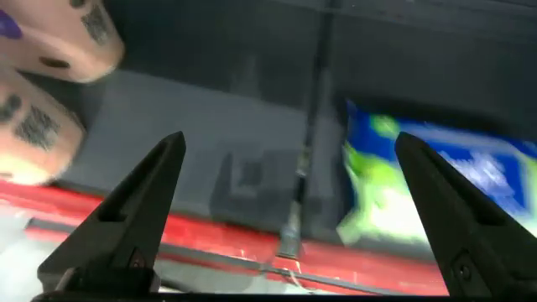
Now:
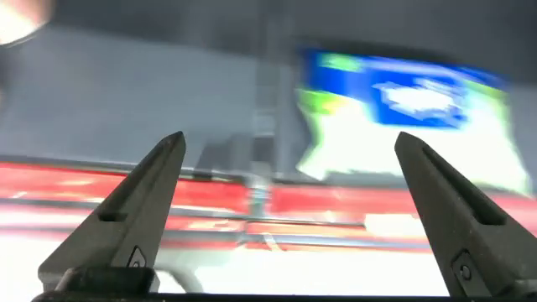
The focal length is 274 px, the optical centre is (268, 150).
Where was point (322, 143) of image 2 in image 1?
[364, 207]
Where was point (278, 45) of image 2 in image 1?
[325, 98]
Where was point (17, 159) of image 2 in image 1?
[81, 190]
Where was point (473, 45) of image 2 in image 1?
out of view
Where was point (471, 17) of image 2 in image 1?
out of view
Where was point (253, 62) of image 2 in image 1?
[299, 114]
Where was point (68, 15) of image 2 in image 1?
[138, 61]
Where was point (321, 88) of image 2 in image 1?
[365, 151]
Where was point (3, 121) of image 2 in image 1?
[75, 154]
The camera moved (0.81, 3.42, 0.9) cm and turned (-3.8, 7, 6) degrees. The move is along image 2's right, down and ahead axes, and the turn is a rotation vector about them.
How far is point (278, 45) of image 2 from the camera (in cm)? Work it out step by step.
Match in image 1: (325, 98)
Lens distortion: small
Without the rotation = (325, 98) rotated by (3.8, -7, -6) degrees = (285, 76)
Disparity in y = 76 - 45 = 31 px
Pixels from centre = 76 - 150 = -74 px
Depth = (focal length × move down - pixels from centre × move ahead) / disparity = (274 × 3.42 - (-74) × 0.9) / 31 = (937.08 - (-66.6)) / 31 = 1003.68 / 31 = 32.4 cm
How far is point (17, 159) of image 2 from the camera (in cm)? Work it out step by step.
Match in image 1: (81, 190)
Lens distortion: small
Without the rotation = (81, 190) rotated by (3.8, -7, -6) degrees = (35, 197)
Disparity in y = 197 - 159 = 38 px
Pixels from centre = 197 - 150 = 47 px
Depth = (focal length × move down - pixels from centre × move ahead) / disparity = (274 × 3.42 - 47 × 0.9) / 38 = (937.08 - 42.3) / 38 = 894.78 / 38 = 23.5 cm
